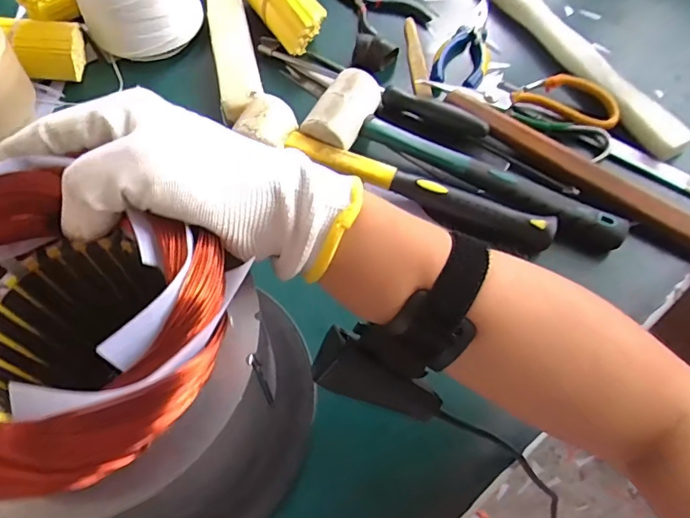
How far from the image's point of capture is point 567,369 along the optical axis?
0.230 m

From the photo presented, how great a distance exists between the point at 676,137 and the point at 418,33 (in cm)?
28.0

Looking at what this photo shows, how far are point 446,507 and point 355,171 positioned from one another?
265 millimetres

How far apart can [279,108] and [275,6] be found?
148mm

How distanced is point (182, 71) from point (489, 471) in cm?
48.0

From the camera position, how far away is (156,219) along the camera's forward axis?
0.661 ft

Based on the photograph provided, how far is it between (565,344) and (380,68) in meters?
0.369

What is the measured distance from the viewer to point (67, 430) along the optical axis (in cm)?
16.5

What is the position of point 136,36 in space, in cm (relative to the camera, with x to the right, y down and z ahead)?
(-20.7, -22.0, 48.8)

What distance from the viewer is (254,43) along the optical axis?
0.524 m

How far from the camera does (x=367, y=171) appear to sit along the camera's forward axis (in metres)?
0.417

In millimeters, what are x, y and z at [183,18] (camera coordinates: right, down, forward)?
(-171, -254, 522)

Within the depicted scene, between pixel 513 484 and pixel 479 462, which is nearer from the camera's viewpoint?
pixel 479 462

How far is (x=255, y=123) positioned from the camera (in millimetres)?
415

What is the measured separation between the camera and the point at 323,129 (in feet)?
1.396

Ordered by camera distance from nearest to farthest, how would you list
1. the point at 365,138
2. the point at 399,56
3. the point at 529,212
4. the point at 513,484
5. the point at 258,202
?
the point at 258,202, the point at 529,212, the point at 365,138, the point at 399,56, the point at 513,484

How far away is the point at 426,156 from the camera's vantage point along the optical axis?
43.8cm

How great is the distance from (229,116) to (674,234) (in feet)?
1.330

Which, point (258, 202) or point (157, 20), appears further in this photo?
point (157, 20)

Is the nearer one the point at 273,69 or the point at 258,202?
the point at 258,202

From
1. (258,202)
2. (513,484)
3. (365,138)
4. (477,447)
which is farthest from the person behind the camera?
(513,484)

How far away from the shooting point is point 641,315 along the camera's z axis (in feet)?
1.510

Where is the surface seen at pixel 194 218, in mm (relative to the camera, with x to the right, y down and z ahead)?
(-61, -16, 198)
